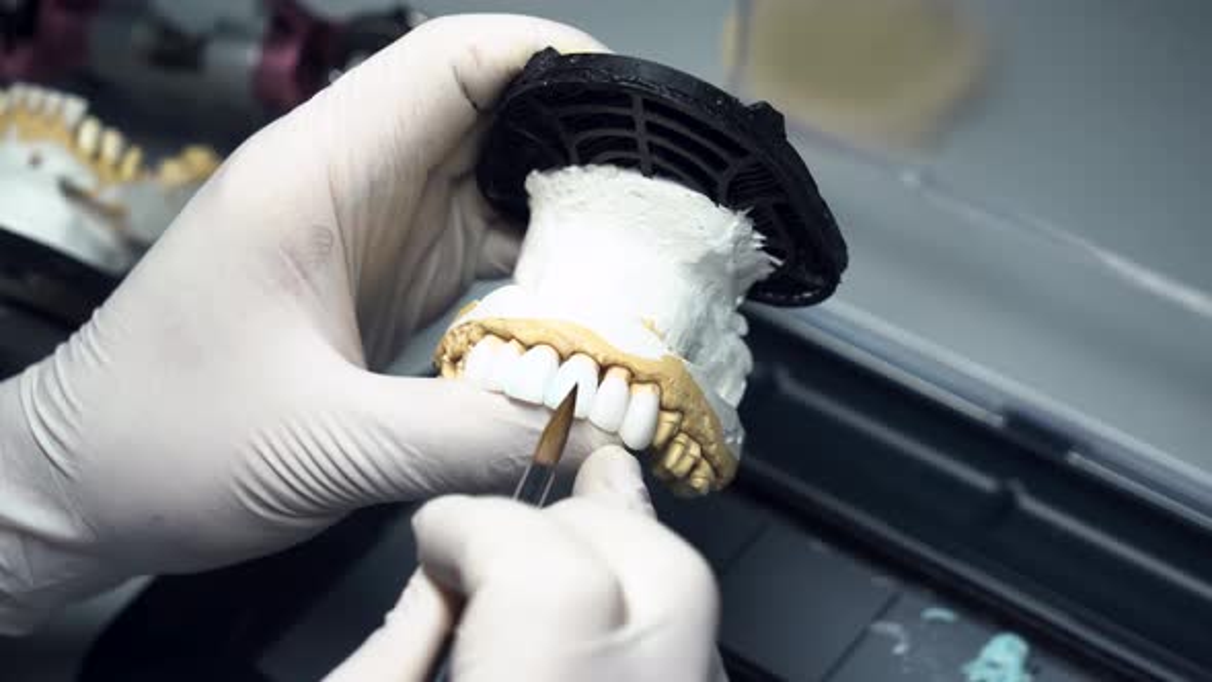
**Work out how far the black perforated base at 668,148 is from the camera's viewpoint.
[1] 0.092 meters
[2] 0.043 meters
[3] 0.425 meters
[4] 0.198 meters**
3

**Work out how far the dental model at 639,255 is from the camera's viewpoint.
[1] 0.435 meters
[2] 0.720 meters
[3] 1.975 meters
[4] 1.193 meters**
1

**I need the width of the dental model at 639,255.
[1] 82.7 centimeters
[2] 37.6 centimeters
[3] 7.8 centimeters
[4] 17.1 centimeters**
3

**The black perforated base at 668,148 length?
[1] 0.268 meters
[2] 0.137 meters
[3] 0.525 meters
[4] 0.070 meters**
4

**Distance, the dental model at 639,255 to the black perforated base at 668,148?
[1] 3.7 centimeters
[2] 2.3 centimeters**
2

